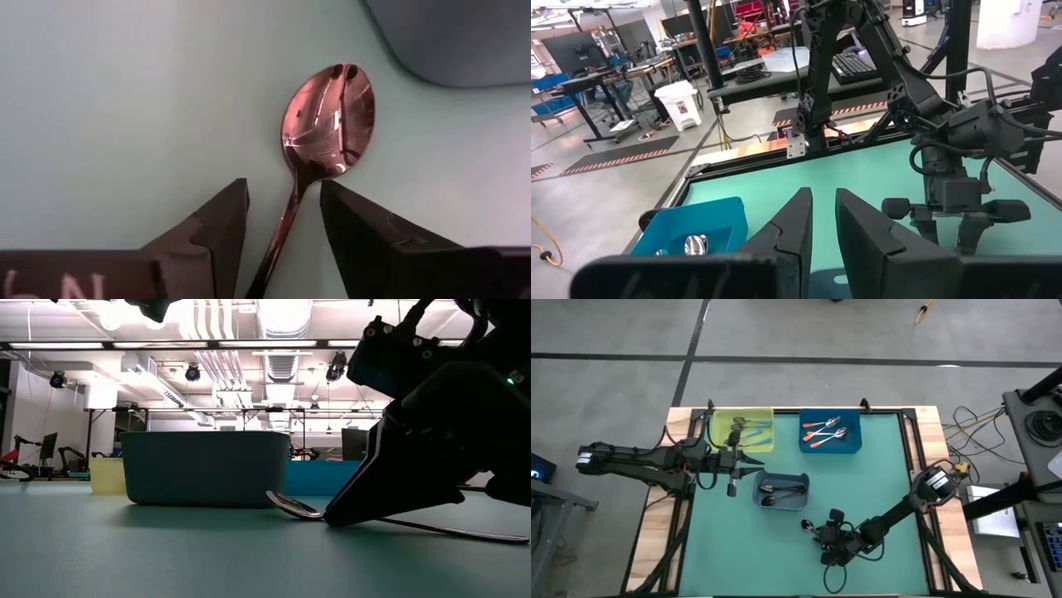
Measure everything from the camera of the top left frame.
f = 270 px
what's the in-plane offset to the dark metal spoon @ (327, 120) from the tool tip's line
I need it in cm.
Right: 1.6 cm, up: 2.7 cm
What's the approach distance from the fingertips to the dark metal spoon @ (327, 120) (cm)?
1.3 cm
